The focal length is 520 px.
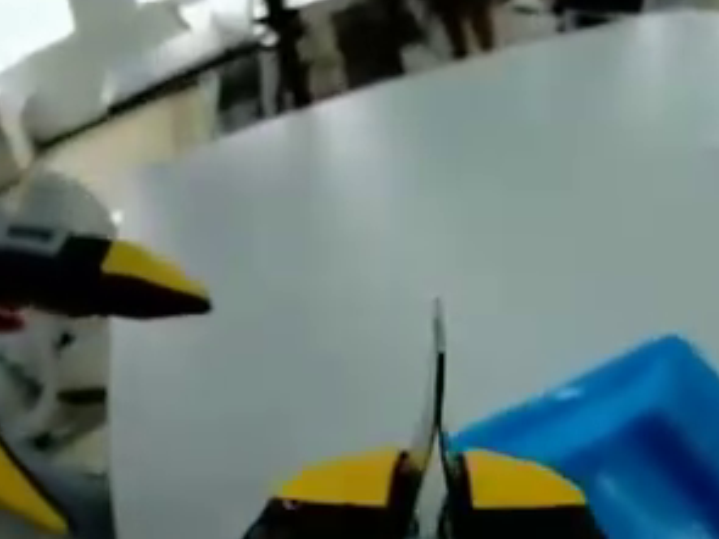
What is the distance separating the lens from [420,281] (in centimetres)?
37.3

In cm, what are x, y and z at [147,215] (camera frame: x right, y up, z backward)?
(-24.7, 5.5, -56.3)

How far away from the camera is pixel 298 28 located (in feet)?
2.77

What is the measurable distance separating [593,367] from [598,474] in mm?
74

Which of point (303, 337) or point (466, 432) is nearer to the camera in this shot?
point (466, 432)

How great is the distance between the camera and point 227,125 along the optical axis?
1979 millimetres

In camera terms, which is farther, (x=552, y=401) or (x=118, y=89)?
(x=118, y=89)

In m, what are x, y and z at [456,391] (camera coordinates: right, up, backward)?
(0.055, -0.072, -0.290)

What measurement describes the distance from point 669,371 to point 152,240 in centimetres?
47.7

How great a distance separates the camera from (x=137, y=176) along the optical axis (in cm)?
66.5

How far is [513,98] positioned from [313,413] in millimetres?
480

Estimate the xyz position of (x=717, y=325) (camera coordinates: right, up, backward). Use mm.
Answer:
(220, -43, -266)

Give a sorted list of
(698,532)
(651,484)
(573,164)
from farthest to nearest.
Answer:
(573,164) > (651,484) > (698,532)

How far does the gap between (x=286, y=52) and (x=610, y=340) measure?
76.4cm

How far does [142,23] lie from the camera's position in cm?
326.2

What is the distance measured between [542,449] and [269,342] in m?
0.20

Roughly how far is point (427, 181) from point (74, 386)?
2.149 ft

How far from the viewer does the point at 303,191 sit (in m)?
0.52

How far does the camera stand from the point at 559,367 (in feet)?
0.93

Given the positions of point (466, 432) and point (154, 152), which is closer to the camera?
point (466, 432)

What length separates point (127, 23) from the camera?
3224mm

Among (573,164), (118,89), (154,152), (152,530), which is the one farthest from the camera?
(154,152)

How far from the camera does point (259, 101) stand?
1.98 meters
